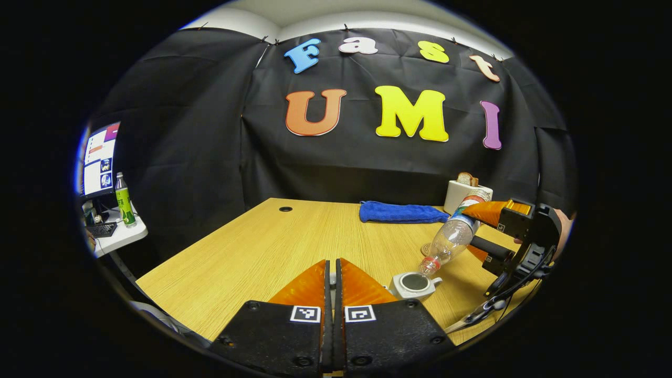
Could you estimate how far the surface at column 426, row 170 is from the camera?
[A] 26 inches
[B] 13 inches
A
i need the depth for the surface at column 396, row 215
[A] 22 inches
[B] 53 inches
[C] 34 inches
A
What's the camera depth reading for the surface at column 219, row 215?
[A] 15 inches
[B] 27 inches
B
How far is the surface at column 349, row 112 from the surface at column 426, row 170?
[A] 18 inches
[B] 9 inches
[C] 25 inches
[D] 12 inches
A
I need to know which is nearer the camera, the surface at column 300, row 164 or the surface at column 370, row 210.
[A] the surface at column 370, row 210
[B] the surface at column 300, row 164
A
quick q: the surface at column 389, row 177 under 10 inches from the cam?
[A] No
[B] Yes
A
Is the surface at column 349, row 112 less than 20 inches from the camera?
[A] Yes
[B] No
B
